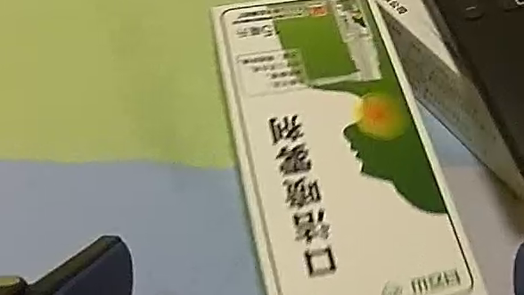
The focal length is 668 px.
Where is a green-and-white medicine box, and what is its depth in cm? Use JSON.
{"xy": [350, 167], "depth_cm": 18.0}
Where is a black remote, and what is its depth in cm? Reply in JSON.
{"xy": [493, 15], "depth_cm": 20.6}
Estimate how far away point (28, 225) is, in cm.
19.3
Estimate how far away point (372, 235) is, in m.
0.168
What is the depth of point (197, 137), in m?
0.219
